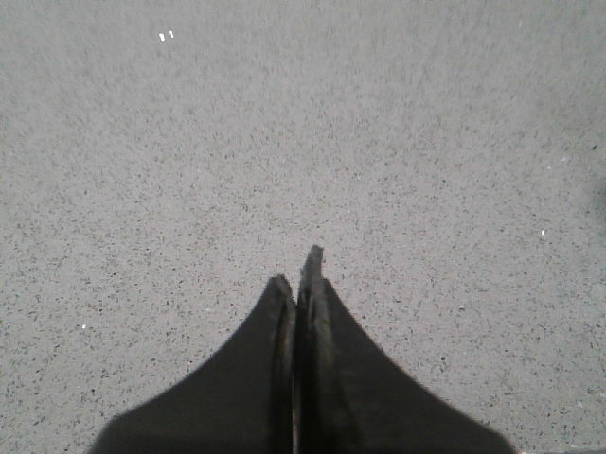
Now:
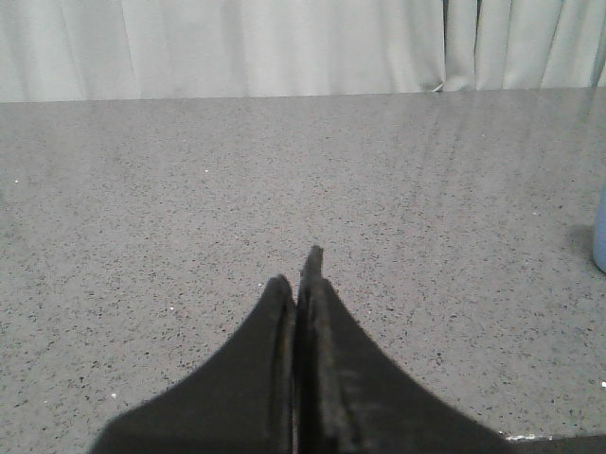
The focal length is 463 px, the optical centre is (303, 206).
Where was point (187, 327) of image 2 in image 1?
[190, 326]
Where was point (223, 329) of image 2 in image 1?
[227, 328]
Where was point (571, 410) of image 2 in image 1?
[565, 426]
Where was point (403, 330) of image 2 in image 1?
[409, 328]
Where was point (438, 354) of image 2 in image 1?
[443, 358]
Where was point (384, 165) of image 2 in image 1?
[399, 81]
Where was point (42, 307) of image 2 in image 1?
[40, 301]
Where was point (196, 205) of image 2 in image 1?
[186, 151]
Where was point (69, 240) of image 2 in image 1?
[53, 206]
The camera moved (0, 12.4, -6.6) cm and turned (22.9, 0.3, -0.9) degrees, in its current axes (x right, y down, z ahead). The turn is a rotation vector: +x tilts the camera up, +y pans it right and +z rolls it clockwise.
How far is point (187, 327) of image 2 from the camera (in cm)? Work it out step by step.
Match in image 1: (190, 326)
Lens distortion: small
Without the rotation = (190, 326) rotated by (-22.9, -0.3, 0.9) degrees = (158, 558)
Disparity in y = 558 - 327 = 231 px
Pixels from centre = 558 - 206 = 352 px
Depth = (focal length * move down - pixels from centre * move ahead) / disparity = (463 * 12.4 - 352 * (-6.6)) / 231 = (5741.2 - (-2323.2)) / 231 = 8064.4 / 231 = 34.9 cm
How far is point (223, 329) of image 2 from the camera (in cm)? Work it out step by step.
Match in image 1: (227, 328)
Lens distortion: small
Without the rotation = (227, 328) rotated by (-22.9, -0.3, 0.9) degrees = (203, 562)
Disparity in y = 562 - 329 = 233 px
Pixels from centre = 562 - 206 = 356 px
Depth = (focal length * move down - pixels from centre * move ahead) / disparity = (463 * 12.4 - 356 * (-6.6)) / 233 = (5741.2 - (-2349.6)) / 233 = 8090.8 / 233 = 34.7 cm
